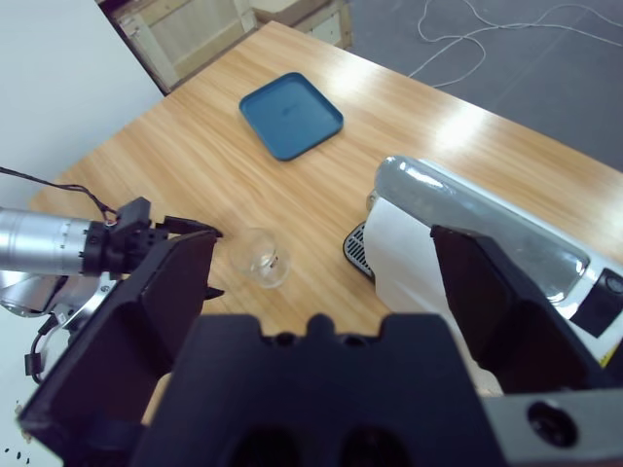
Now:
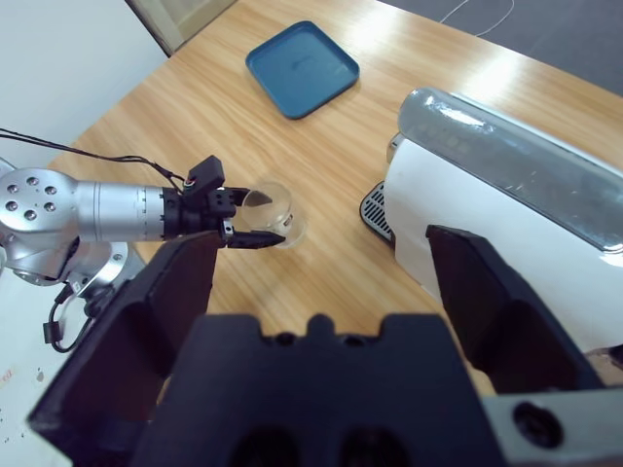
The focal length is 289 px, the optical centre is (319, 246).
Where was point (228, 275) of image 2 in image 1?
[215, 308]
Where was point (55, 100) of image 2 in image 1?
[50, 132]
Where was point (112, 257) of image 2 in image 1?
[100, 289]
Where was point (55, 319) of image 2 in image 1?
[37, 351]
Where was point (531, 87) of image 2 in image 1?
[495, 140]
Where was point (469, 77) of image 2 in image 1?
[439, 129]
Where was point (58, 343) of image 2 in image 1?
[39, 375]
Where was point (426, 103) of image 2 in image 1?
[399, 168]
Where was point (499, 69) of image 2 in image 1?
[466, 123]
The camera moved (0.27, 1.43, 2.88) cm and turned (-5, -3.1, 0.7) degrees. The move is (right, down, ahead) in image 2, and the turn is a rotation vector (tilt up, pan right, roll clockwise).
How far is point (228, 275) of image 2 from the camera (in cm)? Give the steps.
In image 1: (215, 308)
Lens distortion: small
Corrected for the turn = (215, 308) rotated by (5, 3.1, -0.7) degrees = (234, 282)
Disparity in y = 282 - 275 = 7 px, too small to triangulate
Estimated depth ≈ 45.8 cm
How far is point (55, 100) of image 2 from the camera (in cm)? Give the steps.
In image 1: (50, 132)
Lens distortion: too large to triangulate
Estimated depth ≈ 64.2 cm
